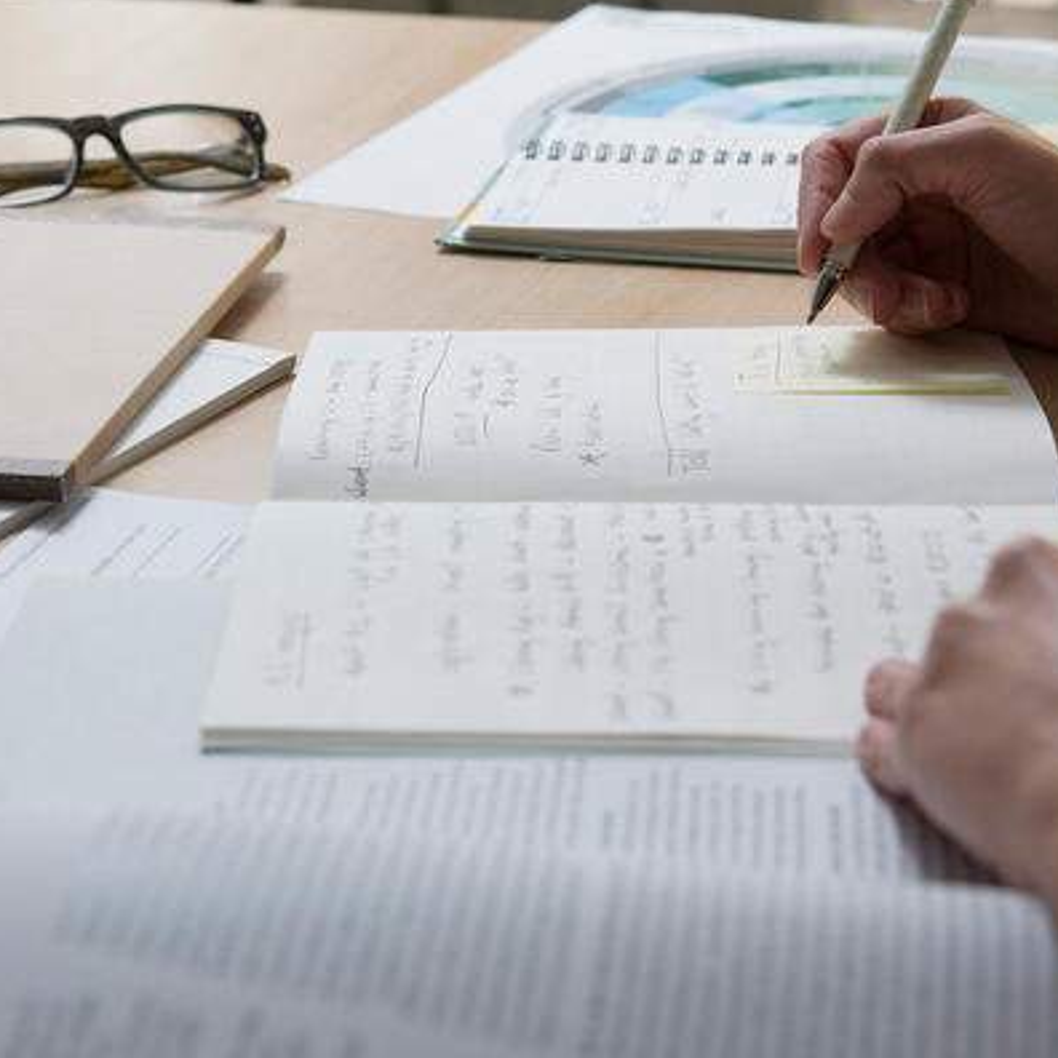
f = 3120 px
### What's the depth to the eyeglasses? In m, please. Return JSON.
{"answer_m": 1.094}

